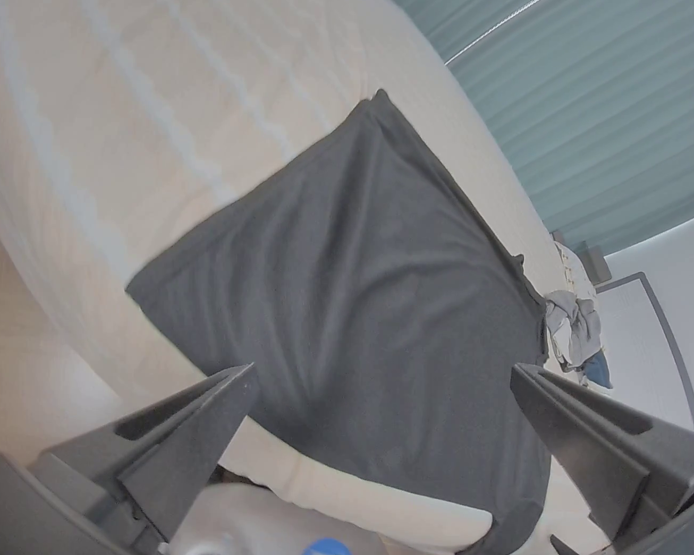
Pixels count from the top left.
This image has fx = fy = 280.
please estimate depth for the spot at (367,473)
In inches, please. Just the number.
6.9
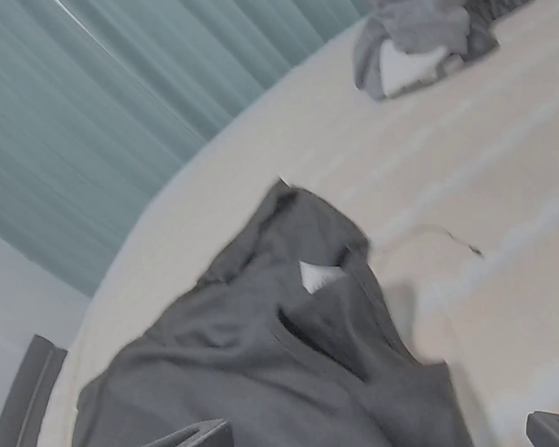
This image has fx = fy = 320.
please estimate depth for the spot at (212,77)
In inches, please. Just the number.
61.1
